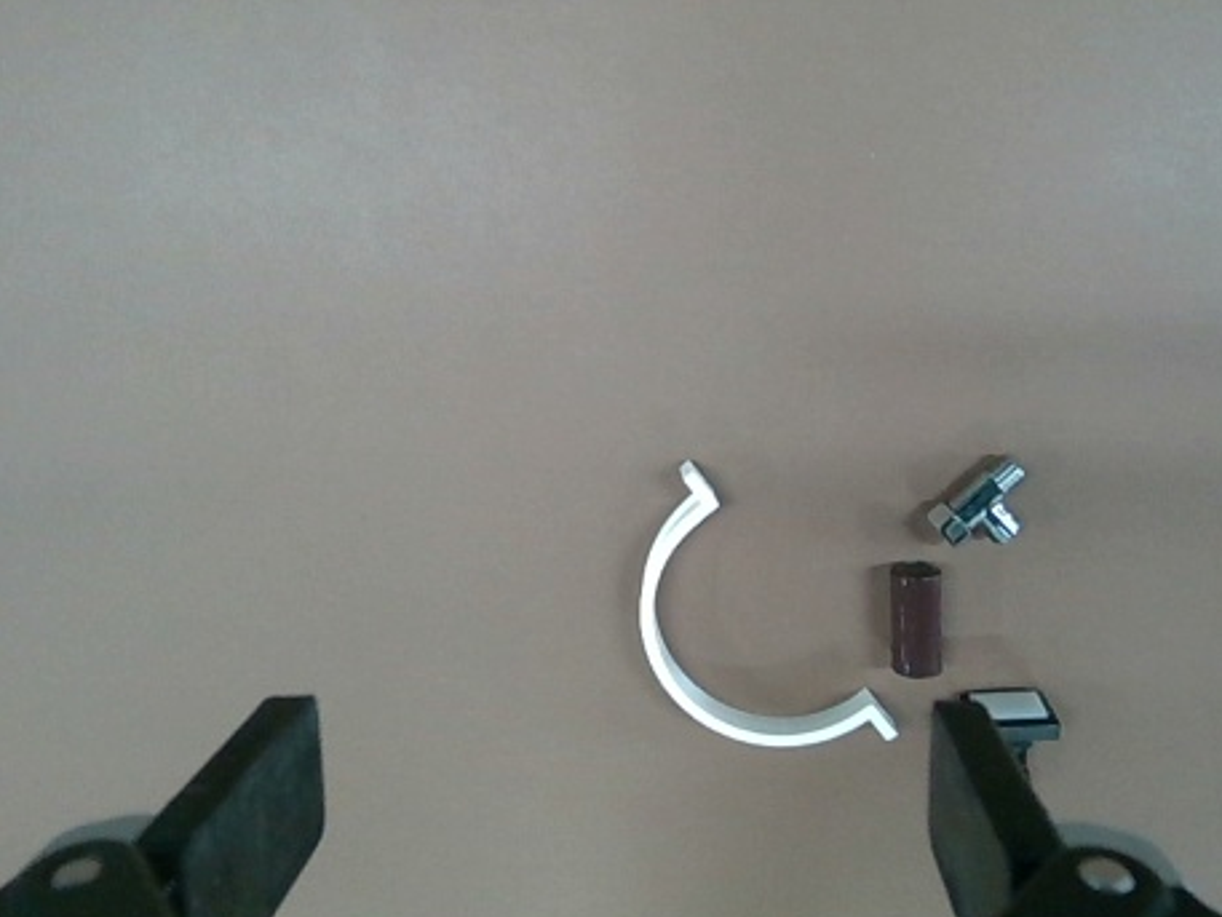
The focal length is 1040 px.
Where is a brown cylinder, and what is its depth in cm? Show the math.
Location: (915, 584)
Opposite edges: (917, 562), (917, 677)
Size in pixels = 677 - 562 = 115 px
Physical size ≈ 6.6 cm
Distance from the camera = focal length × physical size / size in pixels = 1040 × 6.6 / 115 = 59.7 cm
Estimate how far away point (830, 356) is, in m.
0.59
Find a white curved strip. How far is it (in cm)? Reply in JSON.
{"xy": [768, 731], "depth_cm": 60.4}
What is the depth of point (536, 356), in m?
0.59
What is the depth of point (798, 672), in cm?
61.9
